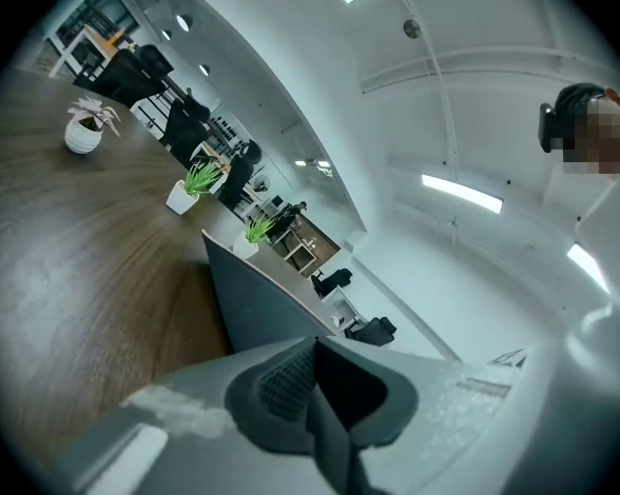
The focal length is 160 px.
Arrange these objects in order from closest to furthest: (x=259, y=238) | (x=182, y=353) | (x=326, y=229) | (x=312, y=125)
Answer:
(x=182, y=353), (x=259, y=238), (x=312, y=125), (x=326, y=229)

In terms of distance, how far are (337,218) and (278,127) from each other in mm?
3574

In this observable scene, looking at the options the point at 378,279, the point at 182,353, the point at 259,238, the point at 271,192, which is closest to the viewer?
the point at 182,353

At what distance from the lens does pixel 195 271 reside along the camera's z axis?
0.677ft

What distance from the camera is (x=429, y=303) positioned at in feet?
7.006

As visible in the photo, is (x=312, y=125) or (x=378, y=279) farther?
(x=378, y=279)

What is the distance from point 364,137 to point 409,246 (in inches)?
89.56

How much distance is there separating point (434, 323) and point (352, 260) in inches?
82.52

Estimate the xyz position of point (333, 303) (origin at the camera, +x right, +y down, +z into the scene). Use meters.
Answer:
(0.503, 1.194, 3.213)

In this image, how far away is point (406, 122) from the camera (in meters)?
2.007

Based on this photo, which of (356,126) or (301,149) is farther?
(301,149)

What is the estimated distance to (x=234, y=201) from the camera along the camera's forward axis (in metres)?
1.278

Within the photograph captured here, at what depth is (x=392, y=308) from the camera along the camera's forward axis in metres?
2.518

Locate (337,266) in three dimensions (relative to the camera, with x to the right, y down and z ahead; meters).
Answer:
(0.656, 0.458, 3.665)

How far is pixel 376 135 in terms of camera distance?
2539 millimetres

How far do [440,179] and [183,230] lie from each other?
2.570 m

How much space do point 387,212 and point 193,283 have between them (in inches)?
157.94

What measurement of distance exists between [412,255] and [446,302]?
109.1 cm

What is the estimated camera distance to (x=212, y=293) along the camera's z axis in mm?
206

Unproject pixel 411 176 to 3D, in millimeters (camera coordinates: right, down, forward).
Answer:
(1818, -1301, 2458)

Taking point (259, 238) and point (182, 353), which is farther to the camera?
point (259, 238)

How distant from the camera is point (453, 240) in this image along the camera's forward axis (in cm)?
227.0

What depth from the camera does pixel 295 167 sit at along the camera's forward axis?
17.469 ft
